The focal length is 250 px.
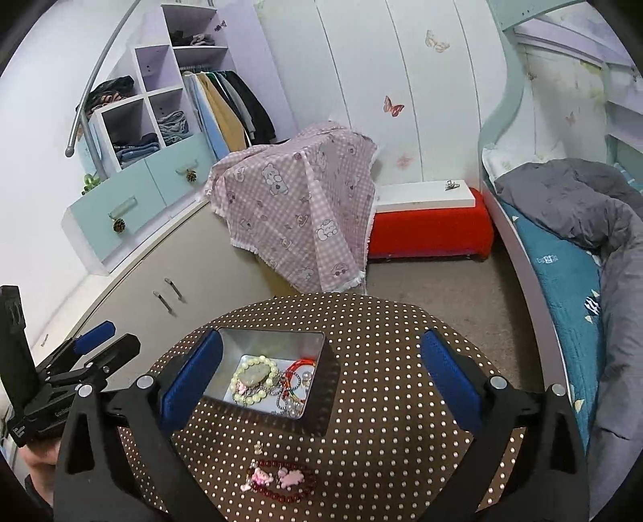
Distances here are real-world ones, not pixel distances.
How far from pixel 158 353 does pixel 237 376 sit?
0.660 m

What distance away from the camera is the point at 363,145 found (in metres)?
1.200

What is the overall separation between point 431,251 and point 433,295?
265mm

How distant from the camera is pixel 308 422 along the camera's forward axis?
180 mm

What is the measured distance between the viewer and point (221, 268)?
103.8 cm

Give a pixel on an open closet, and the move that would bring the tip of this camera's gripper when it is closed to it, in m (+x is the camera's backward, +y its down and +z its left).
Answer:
[228, 105], offset (-0.915, -0.854, 0.477)

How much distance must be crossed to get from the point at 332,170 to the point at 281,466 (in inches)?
39.58

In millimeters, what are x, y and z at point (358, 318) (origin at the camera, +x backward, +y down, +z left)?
(-321, 75, -51)

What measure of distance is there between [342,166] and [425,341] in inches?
43.50

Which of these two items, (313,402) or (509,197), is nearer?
(313,402)

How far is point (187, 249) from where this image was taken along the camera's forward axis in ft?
2.870

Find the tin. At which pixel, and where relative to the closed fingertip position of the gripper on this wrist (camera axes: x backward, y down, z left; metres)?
[277, 341], offset (-0.142, 0.055, 0.050)

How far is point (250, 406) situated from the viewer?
0.253m

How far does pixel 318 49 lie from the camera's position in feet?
3.460

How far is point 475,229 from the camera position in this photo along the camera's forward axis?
3.702 feet

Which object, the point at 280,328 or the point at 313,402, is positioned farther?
the point at 280,328

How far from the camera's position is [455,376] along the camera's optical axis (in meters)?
0.072

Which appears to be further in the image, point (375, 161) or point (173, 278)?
point (375, 161)

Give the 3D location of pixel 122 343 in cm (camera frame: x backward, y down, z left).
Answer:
(-13.4, 6.1, 14.8)
